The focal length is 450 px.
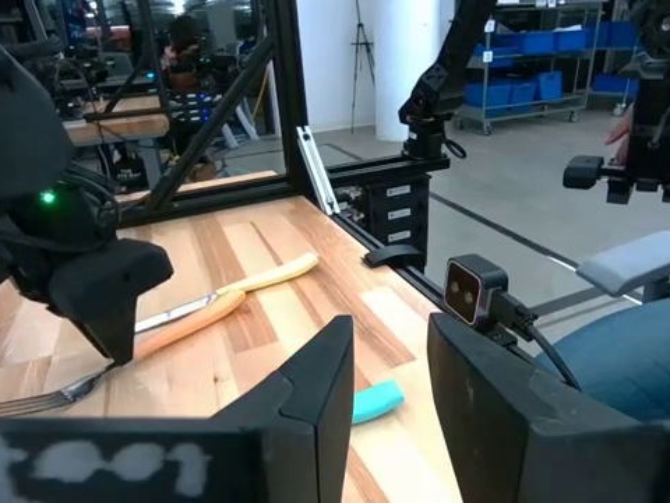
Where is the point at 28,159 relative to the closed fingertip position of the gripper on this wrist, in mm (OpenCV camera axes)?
(-166, -65, 119)

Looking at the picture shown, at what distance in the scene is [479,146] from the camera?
4.489 meters

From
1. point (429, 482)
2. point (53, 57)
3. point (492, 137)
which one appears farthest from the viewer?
point (492, 137)

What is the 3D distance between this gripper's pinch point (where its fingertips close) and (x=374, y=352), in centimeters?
25.6

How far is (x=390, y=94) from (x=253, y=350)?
4.022 metres

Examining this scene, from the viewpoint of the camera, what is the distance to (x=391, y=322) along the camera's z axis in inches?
15.53

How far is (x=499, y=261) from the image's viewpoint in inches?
91.36

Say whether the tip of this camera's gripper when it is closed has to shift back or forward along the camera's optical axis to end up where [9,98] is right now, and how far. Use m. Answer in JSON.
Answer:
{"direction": "forward", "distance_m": 0.112}

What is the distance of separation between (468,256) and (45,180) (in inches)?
11.59

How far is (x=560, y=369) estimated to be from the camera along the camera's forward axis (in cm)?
30.9

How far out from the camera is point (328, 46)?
4.634 m

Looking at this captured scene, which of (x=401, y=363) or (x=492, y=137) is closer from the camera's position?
(x=401, y=363)

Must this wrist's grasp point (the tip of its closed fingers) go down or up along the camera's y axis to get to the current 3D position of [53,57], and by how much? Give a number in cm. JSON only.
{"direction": "up", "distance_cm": 13.5}

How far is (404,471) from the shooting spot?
0.838 feet

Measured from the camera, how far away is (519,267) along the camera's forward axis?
2242 mm

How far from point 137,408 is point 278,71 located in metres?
0.506

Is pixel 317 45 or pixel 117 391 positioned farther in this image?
pixel 317 45

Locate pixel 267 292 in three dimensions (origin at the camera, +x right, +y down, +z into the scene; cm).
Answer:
(-6.8, 4.2, 45.8)

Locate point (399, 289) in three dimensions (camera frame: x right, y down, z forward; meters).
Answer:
(0.064, 0.038, 0.444)

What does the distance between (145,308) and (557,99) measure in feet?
17.842

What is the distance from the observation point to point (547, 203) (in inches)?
117.11

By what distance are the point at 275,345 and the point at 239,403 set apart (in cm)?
31.7

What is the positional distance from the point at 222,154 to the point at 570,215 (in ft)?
8.327

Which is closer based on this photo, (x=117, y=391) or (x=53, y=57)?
(x=53, y=57)

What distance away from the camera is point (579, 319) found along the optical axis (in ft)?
5.969

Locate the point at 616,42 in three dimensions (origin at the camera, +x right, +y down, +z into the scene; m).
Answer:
(3.066, -2.275, 4.775)

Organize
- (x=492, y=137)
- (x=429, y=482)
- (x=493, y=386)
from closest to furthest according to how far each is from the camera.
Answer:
1. (x=493, y=386)
2. (x=429, y=482)
3. (x=492, y=137)
